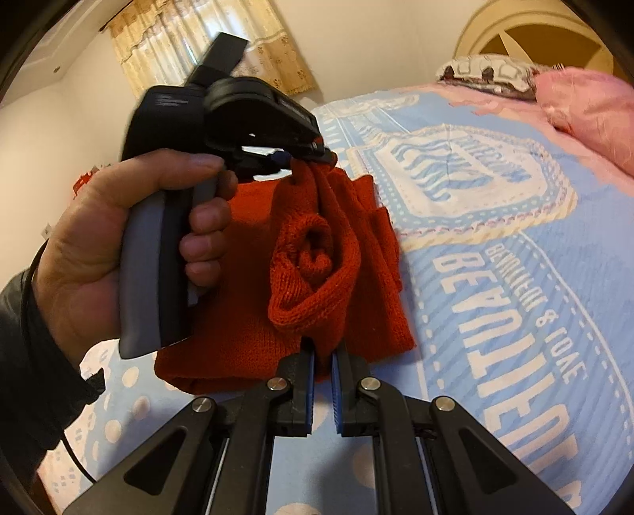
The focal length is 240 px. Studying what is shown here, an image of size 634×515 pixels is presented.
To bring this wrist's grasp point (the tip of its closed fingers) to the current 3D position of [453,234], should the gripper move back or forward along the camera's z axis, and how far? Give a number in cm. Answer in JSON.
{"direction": "forward", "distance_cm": 5.3}

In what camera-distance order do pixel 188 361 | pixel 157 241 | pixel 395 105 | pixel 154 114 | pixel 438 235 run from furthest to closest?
pixel 395 105, pixel 438 235, pixel 188 361, pixel 157 241, pixel 154 114

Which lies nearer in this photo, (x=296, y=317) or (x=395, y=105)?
(x=296, y=317)

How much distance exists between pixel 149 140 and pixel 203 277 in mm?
72

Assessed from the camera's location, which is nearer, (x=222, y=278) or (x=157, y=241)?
(x=157, y=241)

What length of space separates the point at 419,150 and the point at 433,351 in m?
0.303

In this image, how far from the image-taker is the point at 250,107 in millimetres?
92

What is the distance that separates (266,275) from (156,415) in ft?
0.539

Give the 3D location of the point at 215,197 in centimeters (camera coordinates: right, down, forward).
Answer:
(-5.6, -4.1, 11.9)

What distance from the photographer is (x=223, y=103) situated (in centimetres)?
8.3

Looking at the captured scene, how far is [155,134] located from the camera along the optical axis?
7.2cm

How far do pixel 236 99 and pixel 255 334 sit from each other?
0.375ft

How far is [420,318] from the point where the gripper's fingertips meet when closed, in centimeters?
6.3

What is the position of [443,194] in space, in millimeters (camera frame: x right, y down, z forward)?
(132, -83, 223)

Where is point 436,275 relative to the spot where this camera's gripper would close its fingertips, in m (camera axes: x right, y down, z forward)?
(0.084, -0.035, 0.032)

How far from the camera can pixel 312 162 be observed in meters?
0.139

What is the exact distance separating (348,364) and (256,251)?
0.086 m

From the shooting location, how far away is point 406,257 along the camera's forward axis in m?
0.184

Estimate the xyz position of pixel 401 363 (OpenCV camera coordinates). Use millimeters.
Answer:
(47, 51, 125)

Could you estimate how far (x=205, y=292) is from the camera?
128mm

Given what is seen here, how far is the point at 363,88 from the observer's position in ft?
4.996

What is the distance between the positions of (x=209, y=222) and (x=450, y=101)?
0.736 meters

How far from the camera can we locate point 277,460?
10.6 cm

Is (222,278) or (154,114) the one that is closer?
(154,114)

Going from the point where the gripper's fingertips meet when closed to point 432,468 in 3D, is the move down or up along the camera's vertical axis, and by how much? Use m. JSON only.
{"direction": "down", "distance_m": 0.019}

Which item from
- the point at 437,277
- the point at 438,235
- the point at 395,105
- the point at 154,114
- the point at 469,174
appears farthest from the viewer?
the point at 395,105

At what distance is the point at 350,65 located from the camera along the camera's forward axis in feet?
4.548
